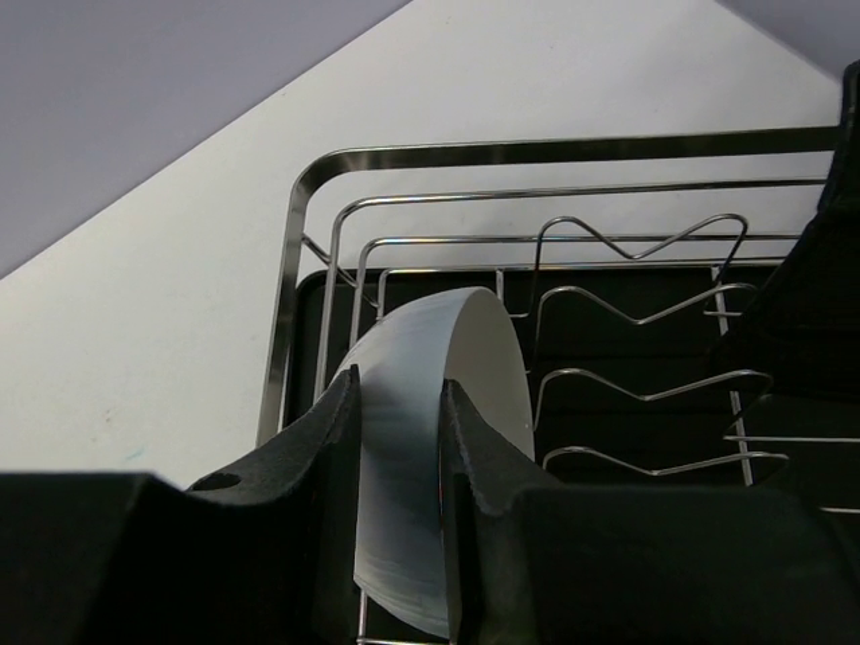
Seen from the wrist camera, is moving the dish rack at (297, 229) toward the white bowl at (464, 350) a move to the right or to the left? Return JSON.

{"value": "right"}

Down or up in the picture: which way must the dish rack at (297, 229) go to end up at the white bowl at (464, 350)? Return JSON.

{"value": "down"}

